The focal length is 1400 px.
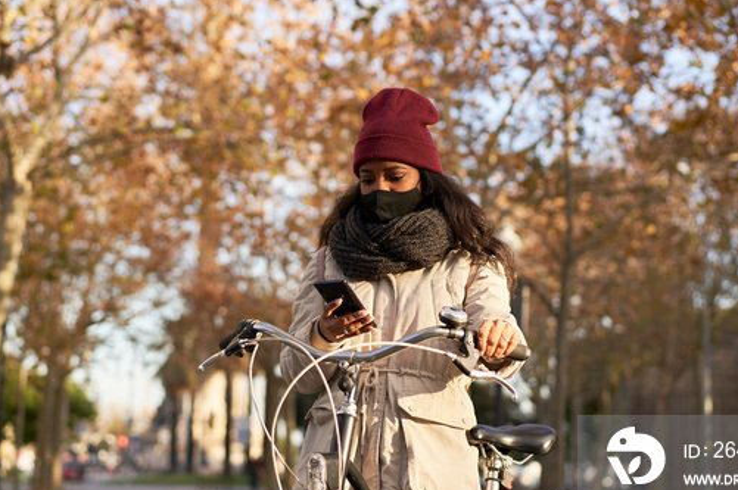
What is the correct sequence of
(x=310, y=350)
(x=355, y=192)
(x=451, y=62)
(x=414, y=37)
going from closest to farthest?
1. (x=310, y=350)
2. (x=355, y=192)
3. (x=414, y=37)
4. (x=451, y=62)

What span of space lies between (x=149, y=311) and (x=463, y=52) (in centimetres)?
1771

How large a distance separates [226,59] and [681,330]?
17.9 metres

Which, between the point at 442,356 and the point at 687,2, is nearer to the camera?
the point at 442,356

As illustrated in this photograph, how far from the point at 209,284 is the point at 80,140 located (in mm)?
15462

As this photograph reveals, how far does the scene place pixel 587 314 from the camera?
39210 millimetres

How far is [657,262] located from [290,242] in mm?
8779

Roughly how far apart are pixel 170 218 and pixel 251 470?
2315 cm

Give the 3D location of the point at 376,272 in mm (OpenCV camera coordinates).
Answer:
(21, 81, 4056)

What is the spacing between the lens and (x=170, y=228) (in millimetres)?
36789

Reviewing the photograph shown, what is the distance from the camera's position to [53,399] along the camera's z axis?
3774 centimetres

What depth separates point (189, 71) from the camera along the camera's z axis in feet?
78.8

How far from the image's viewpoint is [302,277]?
4368 mm

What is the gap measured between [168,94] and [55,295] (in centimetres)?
1198

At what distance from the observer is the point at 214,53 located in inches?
977

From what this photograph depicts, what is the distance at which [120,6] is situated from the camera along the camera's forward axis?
837 inches

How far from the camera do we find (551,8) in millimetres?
21386

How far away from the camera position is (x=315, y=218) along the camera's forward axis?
31155 mm

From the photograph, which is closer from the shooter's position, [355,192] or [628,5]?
[355,192]

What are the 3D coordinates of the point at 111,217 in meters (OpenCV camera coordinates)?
(-6.05, -0.66, 32.77)

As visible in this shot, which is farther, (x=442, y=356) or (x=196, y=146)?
(x=196, y=146)

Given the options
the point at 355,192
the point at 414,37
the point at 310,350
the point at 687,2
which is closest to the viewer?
the point at 310,350

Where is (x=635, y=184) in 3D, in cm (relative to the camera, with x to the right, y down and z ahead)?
(516, -117, 2720)
